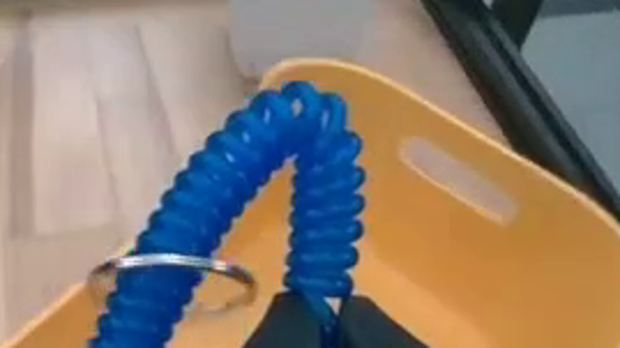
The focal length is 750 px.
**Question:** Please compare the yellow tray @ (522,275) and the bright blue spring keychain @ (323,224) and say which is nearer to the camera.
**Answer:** the bright blue spring keychain

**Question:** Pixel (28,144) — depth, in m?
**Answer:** 0.329 meters

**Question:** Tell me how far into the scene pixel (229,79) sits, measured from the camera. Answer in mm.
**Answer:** 377 millimeters

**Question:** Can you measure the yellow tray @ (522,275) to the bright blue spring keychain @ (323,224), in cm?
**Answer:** 17.7 centimeters

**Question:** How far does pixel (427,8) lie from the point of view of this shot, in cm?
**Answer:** 42.6 centimeters

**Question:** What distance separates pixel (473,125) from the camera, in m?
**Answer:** 0.370 meters

